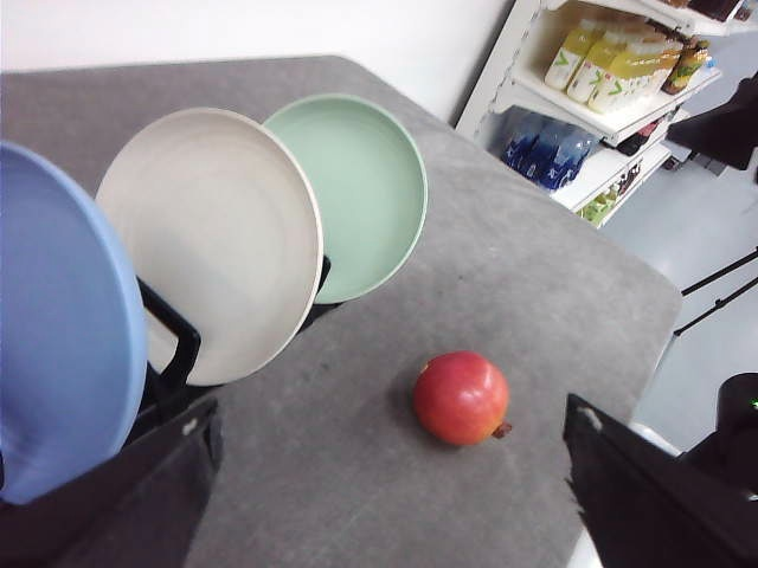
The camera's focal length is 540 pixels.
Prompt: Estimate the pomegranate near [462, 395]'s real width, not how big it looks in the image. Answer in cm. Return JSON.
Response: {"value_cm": 8.2}

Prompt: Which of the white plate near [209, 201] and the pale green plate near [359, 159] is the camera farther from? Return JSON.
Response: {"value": "pale green plate"}

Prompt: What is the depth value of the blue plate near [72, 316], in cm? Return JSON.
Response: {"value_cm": 30.1}

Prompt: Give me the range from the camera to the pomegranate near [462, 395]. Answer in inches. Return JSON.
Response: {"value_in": 17.6}

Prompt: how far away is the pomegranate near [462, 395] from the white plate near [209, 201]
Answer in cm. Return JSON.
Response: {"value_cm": 25.8}

